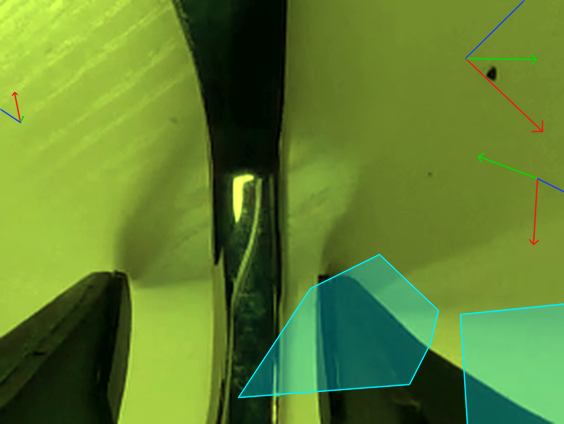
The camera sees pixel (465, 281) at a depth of 144 millimeters.
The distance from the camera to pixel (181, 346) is 163 millimeters.
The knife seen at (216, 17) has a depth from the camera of 111 millimeters.
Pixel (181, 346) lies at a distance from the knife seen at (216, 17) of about 76 millimeters.
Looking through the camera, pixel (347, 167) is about 131 millimeters away.
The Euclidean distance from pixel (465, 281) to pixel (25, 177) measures 81 millimeters.
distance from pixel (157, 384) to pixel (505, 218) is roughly 83 millimeters
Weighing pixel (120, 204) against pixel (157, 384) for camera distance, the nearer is pixel (120, 204).
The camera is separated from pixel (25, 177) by 140 millimeters.
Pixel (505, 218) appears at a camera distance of 135 millimeters.
